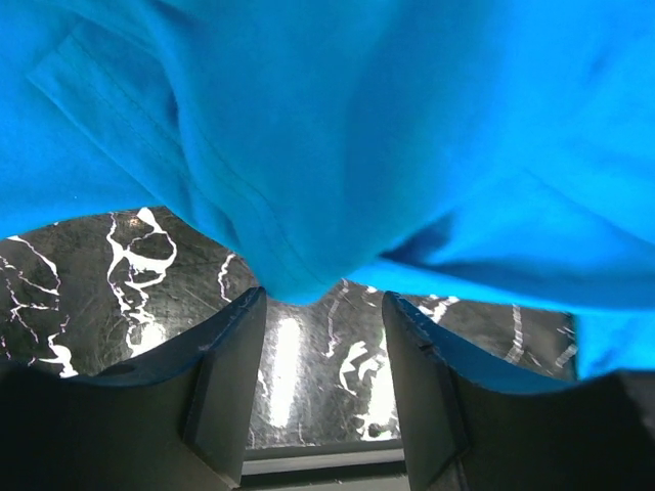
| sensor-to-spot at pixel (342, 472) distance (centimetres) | 26.7 |
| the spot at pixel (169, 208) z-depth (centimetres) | 14.1 |
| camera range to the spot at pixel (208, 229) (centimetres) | 14.5 |
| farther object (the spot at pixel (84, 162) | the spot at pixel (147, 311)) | spot at pixel (147, 311) |
